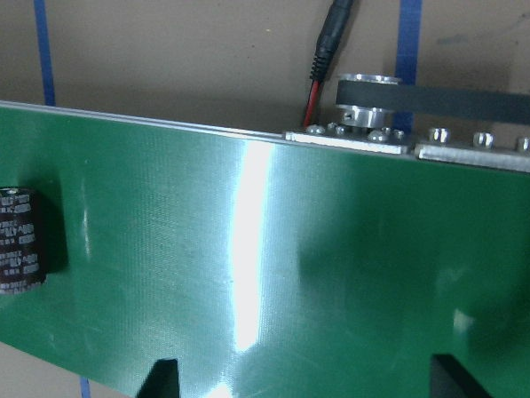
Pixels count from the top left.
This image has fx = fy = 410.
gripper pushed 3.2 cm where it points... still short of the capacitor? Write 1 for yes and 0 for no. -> 1
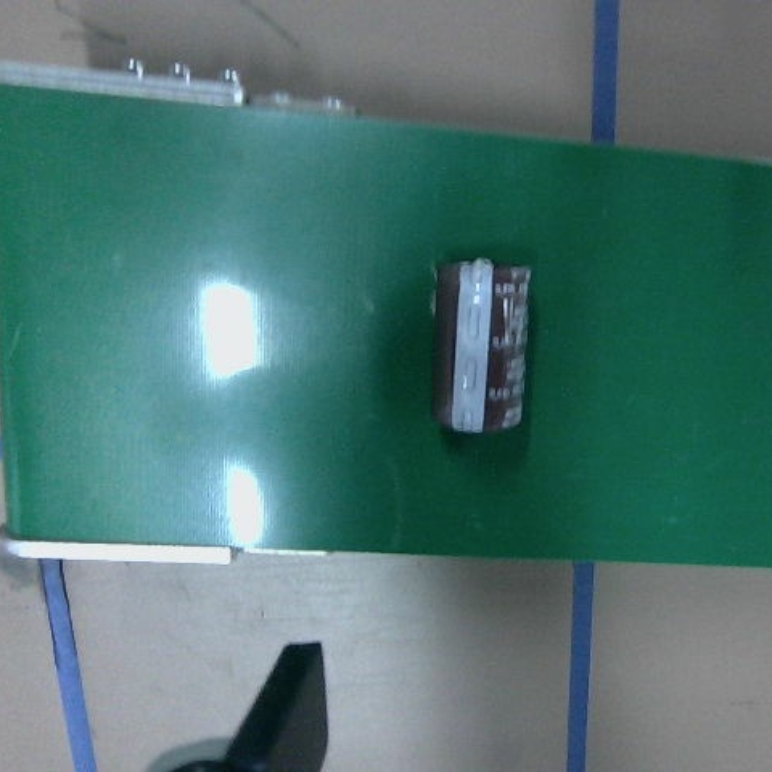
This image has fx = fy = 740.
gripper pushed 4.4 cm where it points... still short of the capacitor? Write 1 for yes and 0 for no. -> 1
